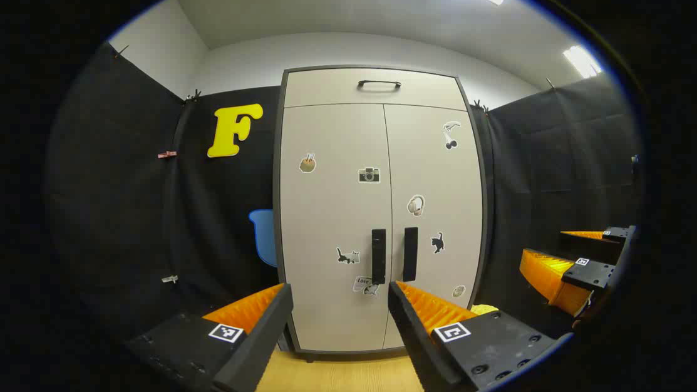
**Question:** does point column 320, row 144 sit further than 30 cm away from the lens
1. Yes 2. No
**Answer:** 1

**Question:** When you look at this picture and think about how far things are from the camera, which would you say is nearer, point column 407, row 196 or point column 414, row 294?
1. point column 414, row 294 2. point column 407, row 196
**Answer:** 1

**Question:** Guess how far point column 315, row 153 is from the lens.
1. 200.7 cm 2. 21.6 cm 3. 45.4 cm 4. 95.5 cm
**Answer:** 3

